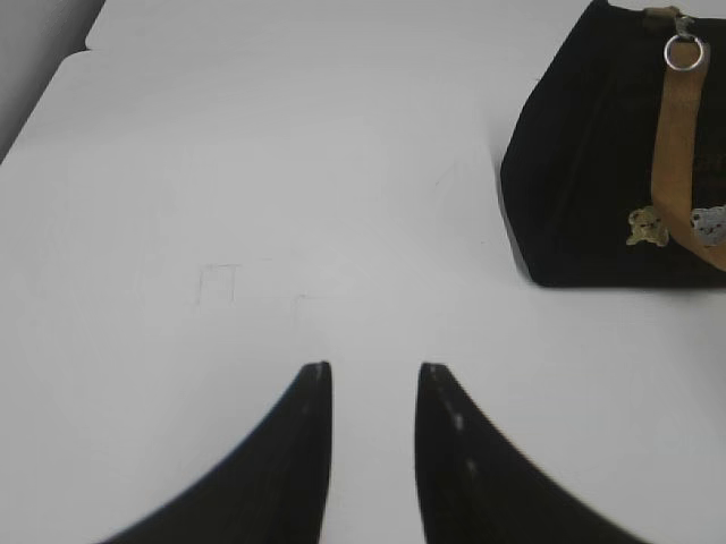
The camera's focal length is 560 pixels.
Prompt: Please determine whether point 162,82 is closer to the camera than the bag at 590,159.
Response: No.

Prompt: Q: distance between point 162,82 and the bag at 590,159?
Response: Around 475 mm.

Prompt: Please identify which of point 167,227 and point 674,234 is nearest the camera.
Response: Point 674,234.

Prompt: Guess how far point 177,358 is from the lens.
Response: Around 411 mm.

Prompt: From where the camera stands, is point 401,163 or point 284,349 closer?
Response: Point 284,349.

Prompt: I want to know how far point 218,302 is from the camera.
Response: Around 445 mm.

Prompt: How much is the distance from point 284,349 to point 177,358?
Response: Around 77 mm.

